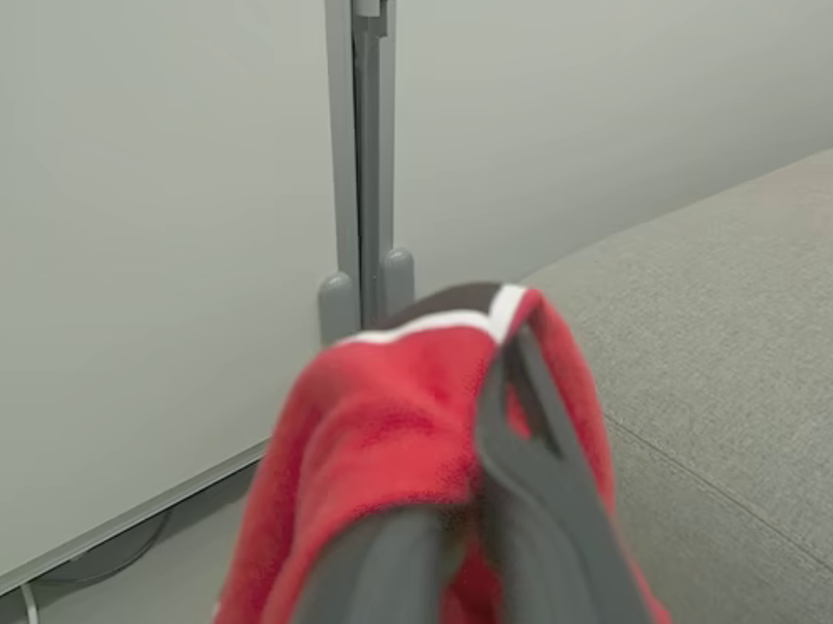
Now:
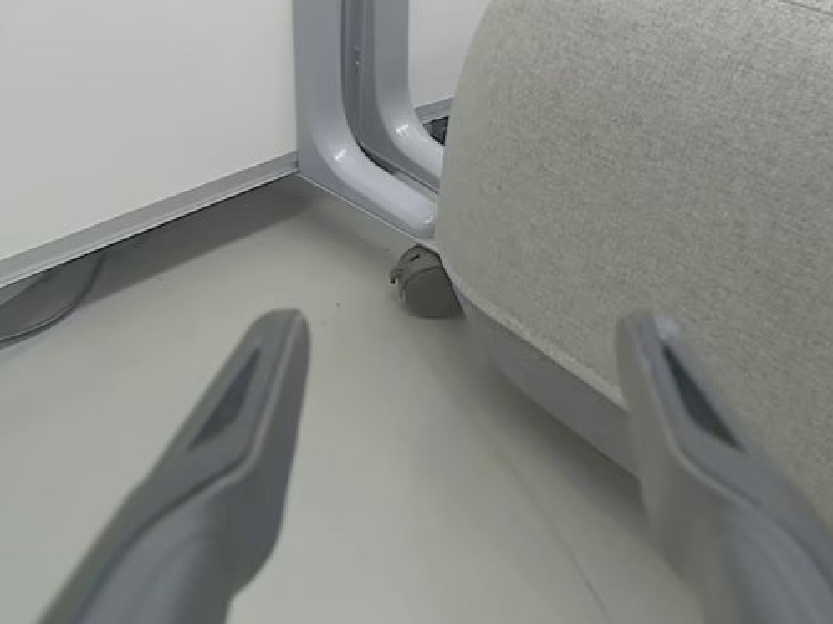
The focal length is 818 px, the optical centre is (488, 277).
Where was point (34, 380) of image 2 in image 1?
[121, 613]
